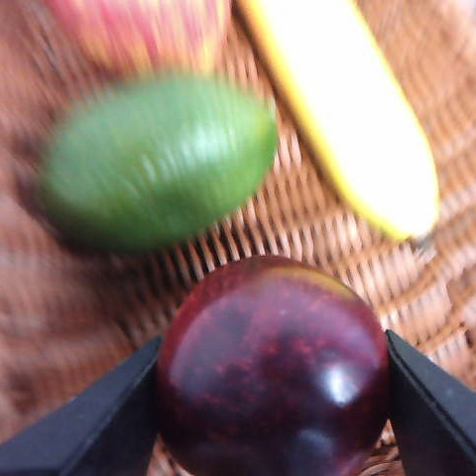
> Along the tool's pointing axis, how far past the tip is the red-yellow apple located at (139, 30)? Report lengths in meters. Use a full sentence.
The red-yellow apple located at (139, 30) lies ahead of the gripper tips, along the gripper axis, by 0.062 m.
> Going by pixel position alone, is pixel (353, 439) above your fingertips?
No.
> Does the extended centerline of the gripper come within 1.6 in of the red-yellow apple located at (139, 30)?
No.
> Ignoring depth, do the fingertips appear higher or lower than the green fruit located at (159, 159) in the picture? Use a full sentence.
In the picture, the fingertips appear lower than the green fruit located at (159, 159).
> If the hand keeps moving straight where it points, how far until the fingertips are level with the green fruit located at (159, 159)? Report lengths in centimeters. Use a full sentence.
Only counting the approach direction, the green fruit located at (159, 159) is forward of the fingertip plane by 3.4 cm.
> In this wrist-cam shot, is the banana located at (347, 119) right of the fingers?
Yes.
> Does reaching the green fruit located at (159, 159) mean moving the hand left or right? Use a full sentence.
The lateral correction needed for the green fruit located at (159, 159) is to the left.
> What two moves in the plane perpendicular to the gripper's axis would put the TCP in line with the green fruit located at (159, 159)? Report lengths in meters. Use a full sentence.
To line the gripper up with the green fruit located at (159, 159) in its own frame, it should move 0.037 m left and 0.045 m up.
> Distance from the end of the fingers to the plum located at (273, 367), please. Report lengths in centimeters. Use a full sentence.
The distance from the fingertips to the plum located at (273, 367) is 3.4 cm.
